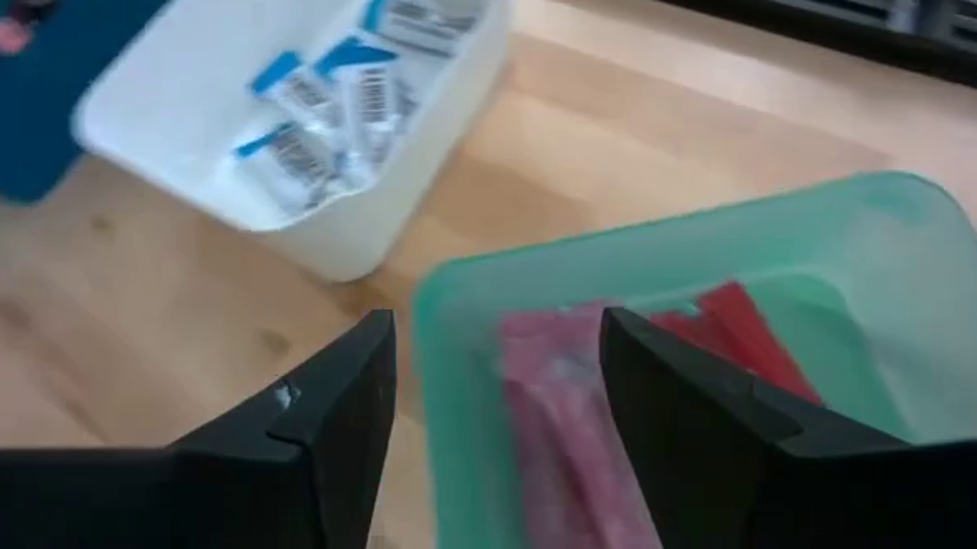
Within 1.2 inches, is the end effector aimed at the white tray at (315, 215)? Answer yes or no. No.
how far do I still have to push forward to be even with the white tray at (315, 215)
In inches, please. Counting only the direction the gripper points, the white tray at (315, 215) is ahead of the jaw tips by 4.0 inches.
